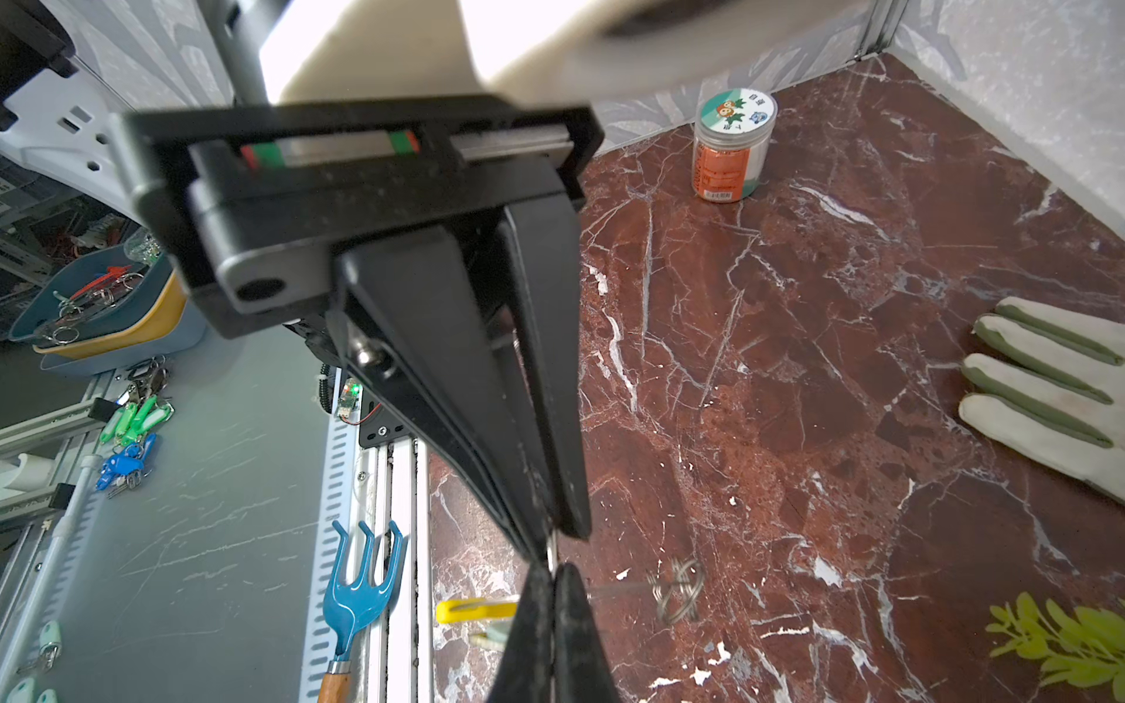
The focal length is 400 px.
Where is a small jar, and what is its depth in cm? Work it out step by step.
Position in the image: (736, 118)
Edges: (695, 135), (765, 154)
Size in pixels = √((765 − 695)² + (154 − 135)²) = 73 px
True size ≈ 8.1 cm
Distance = focal length × true size ÷ size in pixels = 400 × 8.1 ÷ 73 = 44.4 cm
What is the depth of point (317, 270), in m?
0.074
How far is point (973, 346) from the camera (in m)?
0.359
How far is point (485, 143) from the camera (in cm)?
9.3
